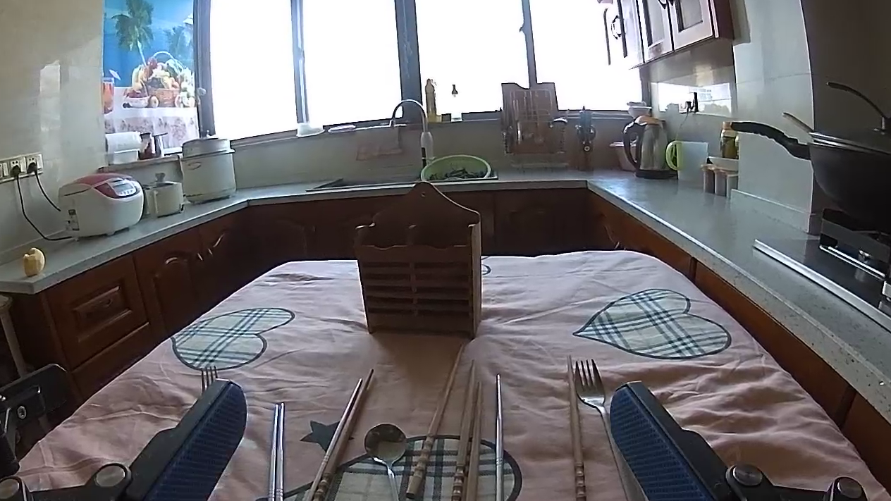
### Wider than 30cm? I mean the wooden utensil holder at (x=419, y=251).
no

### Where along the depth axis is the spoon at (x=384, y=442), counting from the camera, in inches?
12.4in

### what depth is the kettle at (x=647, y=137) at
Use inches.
56.0in

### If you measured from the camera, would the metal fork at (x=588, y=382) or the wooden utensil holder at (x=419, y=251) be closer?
the metal fork

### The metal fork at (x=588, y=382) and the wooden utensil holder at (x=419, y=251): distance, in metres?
0.227m

